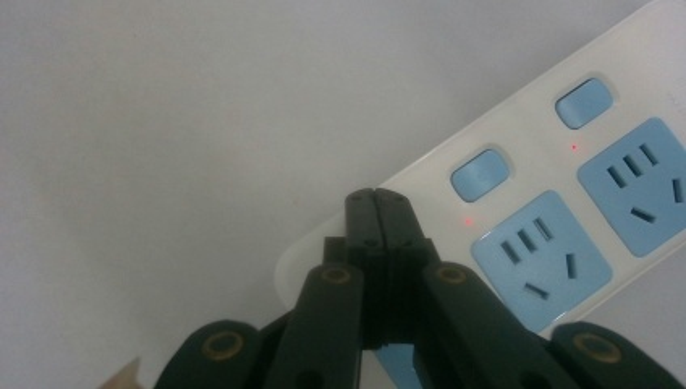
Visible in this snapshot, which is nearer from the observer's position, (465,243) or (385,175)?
(465,243)

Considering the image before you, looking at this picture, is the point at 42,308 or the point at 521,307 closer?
the point at 521,307

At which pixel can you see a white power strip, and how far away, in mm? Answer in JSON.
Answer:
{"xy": [557, 195], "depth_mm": 111}

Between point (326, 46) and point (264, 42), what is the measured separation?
0.025m

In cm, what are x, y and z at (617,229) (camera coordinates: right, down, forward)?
(8.7, 1.1, 11.0)

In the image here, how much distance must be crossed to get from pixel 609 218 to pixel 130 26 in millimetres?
192

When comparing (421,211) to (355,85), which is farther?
(355,85)

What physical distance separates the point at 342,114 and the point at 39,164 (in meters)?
0.123

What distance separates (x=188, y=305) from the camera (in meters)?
0.137

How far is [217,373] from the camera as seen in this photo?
51mm

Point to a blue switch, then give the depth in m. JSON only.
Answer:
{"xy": [481, 172], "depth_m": 0.112}

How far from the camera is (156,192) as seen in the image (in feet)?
0.459

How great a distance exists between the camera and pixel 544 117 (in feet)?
0.371

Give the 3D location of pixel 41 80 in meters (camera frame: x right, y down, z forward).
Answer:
(-0.123, -0.047, 0.143)

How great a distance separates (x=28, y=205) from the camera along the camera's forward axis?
5.48 inches

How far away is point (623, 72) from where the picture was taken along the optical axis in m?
0.114

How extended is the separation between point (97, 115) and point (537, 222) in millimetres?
169

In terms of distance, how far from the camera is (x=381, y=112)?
0.143 meters

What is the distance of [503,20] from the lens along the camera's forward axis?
14.5 centimetres
